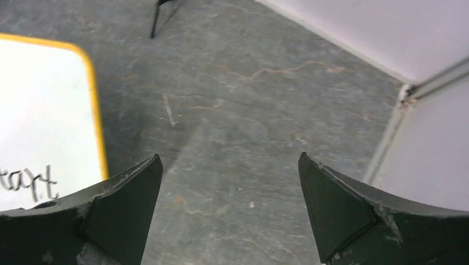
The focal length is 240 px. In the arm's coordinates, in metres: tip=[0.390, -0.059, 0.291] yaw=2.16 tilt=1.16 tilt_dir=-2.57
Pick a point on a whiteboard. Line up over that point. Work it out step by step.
Whiteboard: pixel (52, 157)
Spot straight below the gripper: (223, 186)
Error right in the picture: about -0.229 m
Error up in the picture: about 0.030 m
Picture right, in the arm's axes = (cos(yaw), sin(yaw)) = (cos(2.16), sin(2.16)) = (-0.556, 0.831)
Picture up, in the arm's axes = (-sin(yaw), cos(yaw)) = (-0.831, -0.556)
Move = error right * picture right + error up * picture up = -0.229 * (-0.556, 0.831) + 0.030 * (-0.831, -0.556) = (0.102, -0.207) m
Goal = tip + move = (0.390, -0.059) + (0.102, -0.207) = (0.492, -0.266) m
Length of the move = sqrt(0.102^2 + (-0.207)^2) = 0.231 m
Lined up before the move (within 0.02 m)? 0.231 >= 0.02, so no
